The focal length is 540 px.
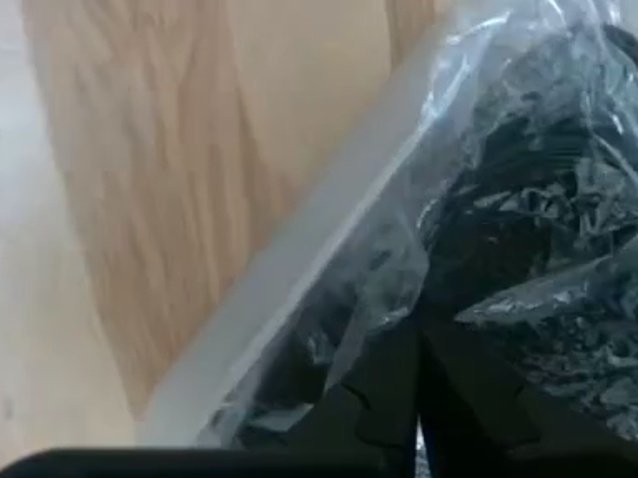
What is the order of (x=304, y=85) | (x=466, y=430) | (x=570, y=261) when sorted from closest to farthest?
(x=466, y=430) → (x=570, y=261) → (x=304, y=85)

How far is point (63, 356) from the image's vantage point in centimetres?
14.5

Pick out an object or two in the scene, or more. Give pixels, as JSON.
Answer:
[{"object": "clear bin", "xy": [301, 314]}]

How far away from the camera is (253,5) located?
144 millimetres

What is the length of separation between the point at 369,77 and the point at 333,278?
6.3 cm

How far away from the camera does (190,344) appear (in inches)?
6.02

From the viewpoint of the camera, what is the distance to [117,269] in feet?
0.477

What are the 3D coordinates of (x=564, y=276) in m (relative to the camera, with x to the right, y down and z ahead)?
(0.060, 0.009, 0.126)

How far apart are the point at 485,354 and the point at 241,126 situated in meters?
0.094

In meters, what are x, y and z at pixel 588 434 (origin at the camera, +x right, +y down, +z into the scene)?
(0.030, 0.022, 0.058)

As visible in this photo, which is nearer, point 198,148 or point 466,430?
point 466,430

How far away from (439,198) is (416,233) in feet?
0.035

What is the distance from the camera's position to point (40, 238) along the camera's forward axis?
0.458ft

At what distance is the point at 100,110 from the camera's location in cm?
13.9

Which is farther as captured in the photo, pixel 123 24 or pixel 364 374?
pixel 123 24

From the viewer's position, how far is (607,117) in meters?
0.135

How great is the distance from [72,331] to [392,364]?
3.88 inches

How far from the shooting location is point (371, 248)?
0.129 meters
